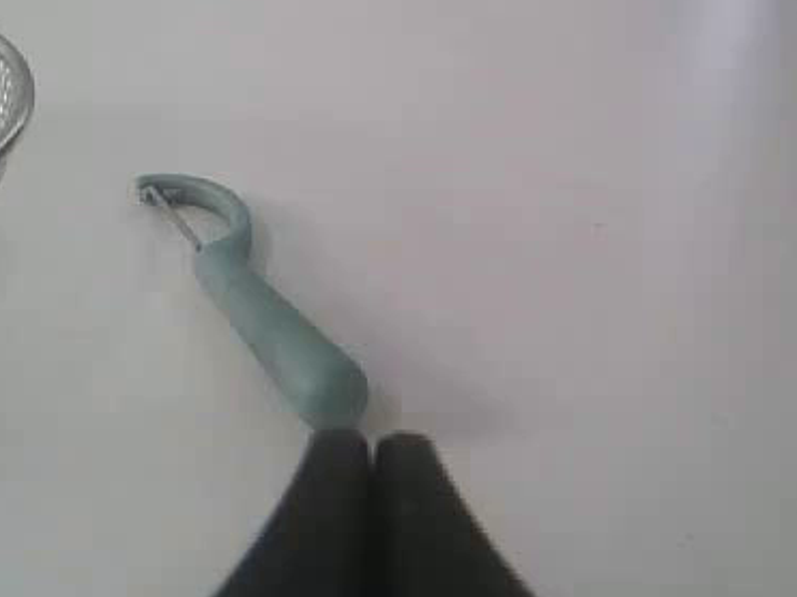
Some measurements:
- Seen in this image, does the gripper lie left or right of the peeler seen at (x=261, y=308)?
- Right.
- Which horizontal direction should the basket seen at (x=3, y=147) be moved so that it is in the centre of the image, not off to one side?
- Right.
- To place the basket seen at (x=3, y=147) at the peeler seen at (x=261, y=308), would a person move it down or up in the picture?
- Down.
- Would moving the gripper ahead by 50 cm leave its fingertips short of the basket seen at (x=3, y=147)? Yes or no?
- No.
